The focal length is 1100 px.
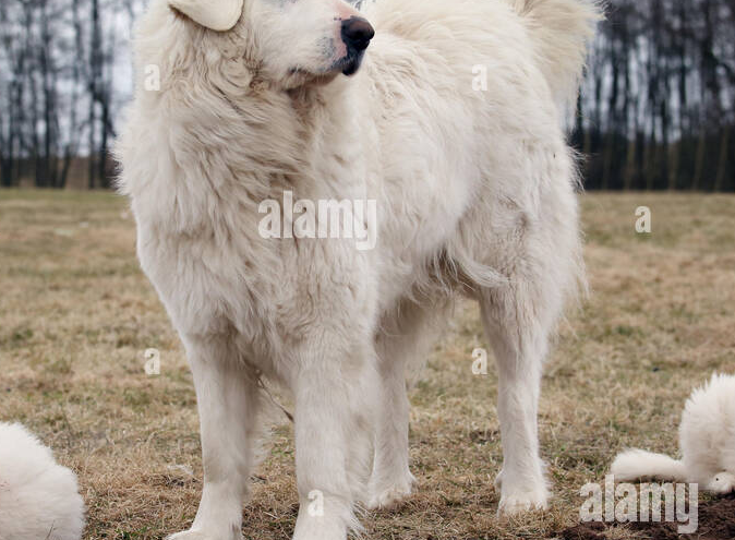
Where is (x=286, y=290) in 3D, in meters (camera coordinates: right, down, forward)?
(-0.29, 0.07, 3.88)

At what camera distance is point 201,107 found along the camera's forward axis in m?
3.79

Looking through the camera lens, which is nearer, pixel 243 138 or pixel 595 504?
pixel 243 138

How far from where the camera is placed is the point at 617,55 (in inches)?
1627

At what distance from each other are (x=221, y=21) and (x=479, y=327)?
596cm

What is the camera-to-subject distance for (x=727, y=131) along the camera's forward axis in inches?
1360

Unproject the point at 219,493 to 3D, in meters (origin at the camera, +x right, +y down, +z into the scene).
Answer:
(-0.55, 0.84, 4.10)

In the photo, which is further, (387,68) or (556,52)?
(556,52)

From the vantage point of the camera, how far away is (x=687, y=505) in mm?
4444

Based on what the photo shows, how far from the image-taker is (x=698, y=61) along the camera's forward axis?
128 feet

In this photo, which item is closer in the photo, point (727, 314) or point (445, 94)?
point (445, 94)

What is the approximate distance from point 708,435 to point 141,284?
7433 millimetres

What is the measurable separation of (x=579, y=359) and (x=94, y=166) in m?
36.9

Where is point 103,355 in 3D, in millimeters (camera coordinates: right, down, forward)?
(-1880, 604, 7757)

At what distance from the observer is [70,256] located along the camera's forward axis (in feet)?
43.9

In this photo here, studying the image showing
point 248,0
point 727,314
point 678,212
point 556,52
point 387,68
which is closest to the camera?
point 248,0

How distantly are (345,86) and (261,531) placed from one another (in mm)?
1776

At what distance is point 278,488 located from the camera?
5.01 meters

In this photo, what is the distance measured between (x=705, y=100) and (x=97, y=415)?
35991 millimetres

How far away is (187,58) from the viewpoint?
3.81 metres

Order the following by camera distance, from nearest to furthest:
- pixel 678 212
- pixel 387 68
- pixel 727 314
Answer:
pixel 387 68, pixel 727 314, pixel 678 212

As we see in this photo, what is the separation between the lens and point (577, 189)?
559 cm

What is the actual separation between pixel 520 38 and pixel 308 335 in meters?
2.17
